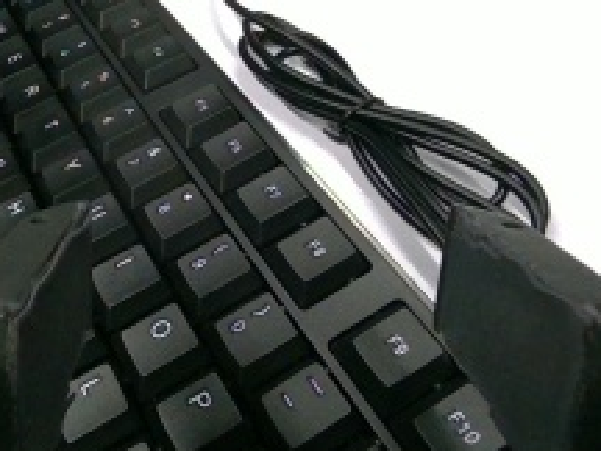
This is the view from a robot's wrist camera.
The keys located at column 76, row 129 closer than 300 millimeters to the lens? Yep.
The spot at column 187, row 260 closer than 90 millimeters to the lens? Nope.
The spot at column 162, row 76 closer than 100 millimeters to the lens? Nope.
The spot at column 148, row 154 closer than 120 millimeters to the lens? Nope.
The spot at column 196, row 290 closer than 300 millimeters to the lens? Yep.
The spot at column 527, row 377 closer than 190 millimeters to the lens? Yep.
